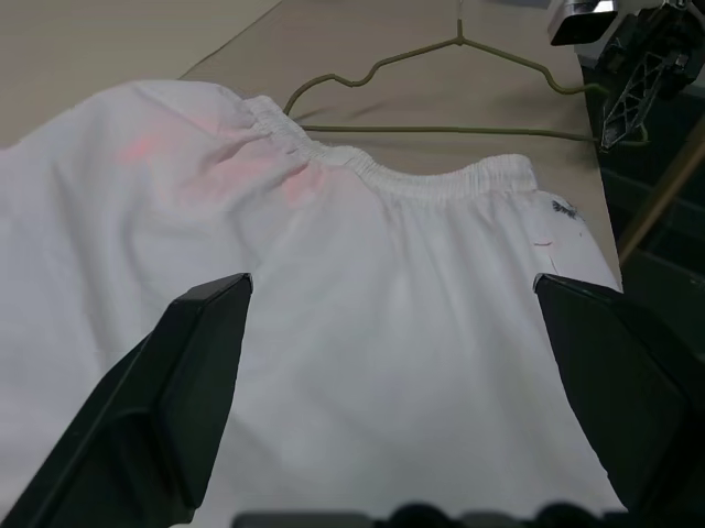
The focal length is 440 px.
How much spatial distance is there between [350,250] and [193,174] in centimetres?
12.7

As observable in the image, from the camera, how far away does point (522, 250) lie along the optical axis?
0.823 ft

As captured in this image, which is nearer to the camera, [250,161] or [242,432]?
[242,432]

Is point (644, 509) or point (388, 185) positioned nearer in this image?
point (644, 509)

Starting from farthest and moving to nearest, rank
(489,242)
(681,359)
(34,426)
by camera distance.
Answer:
(489,242) → (34,426) → (681,359)

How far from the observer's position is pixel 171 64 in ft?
1.45

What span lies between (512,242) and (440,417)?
0.386 feet

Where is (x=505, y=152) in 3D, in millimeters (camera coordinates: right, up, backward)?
(127, 95, -357)

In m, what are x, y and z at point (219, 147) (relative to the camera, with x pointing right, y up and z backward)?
(-0.096, 0.087, -0.316)

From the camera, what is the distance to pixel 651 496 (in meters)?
0.07

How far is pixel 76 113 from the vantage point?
31.8 cm

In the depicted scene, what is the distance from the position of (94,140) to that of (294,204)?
15.8 cm

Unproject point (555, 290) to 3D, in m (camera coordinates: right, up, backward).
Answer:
(0.046, -0.005, -0.097)

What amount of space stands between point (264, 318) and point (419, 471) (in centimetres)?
10.3

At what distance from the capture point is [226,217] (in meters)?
0.27

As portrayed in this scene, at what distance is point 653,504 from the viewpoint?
65mm

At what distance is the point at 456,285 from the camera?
243 mm

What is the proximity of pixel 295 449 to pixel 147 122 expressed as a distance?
0.870 ft

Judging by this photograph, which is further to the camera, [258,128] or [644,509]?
[258,128]

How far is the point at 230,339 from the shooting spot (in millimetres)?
90

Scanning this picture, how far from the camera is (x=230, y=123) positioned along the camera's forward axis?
0.33 meters

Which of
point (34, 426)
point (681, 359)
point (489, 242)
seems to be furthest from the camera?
point (489, 242)
